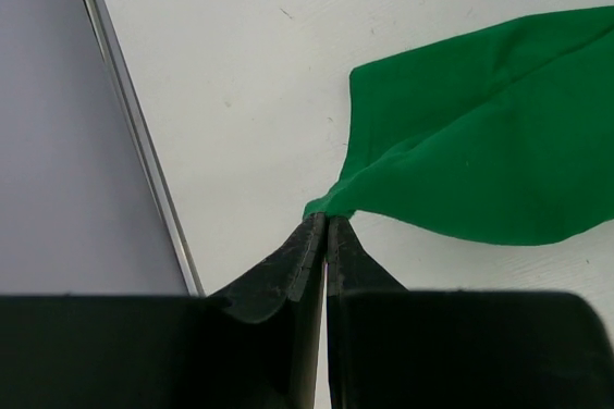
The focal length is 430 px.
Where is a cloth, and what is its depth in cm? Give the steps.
Location: (530, 129)
Endpoints: (489, 28), (524, 243)
Size in pixels = √((524 - 489)² + (243 - 28)²) = 218 px
Physical size ≈ 17.8 cm
Depth = focal length · physical size / size in pixels = 430 · 17.8 / 218 = 35.1 cm
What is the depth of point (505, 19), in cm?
36.1
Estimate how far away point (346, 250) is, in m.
0.11
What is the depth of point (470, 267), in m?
0.37
